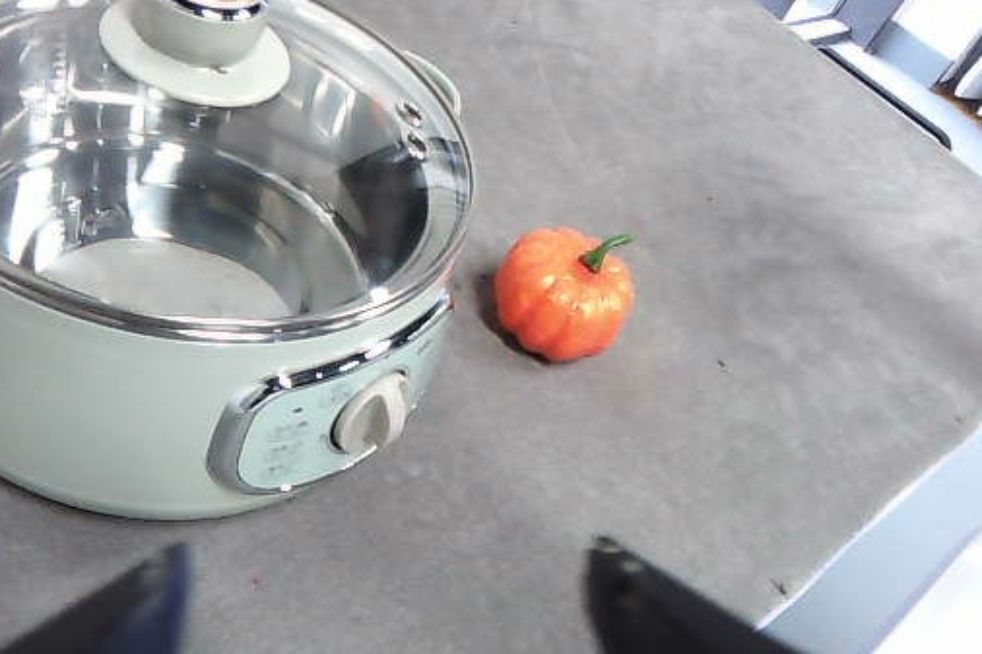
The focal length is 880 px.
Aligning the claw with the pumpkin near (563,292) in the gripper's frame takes 98 millimeters to the right and 50 millimeters down.
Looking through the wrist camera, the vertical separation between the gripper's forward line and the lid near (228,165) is 21 millimeters up.
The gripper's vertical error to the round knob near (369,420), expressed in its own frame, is 60 millimeters down.
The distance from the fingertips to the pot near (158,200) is 383 millimeters.
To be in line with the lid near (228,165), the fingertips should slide 85 millimeters to the left.
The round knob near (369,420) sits 214 millimeters from the gripper's fingertips.
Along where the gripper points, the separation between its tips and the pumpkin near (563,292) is 371 millimeters.
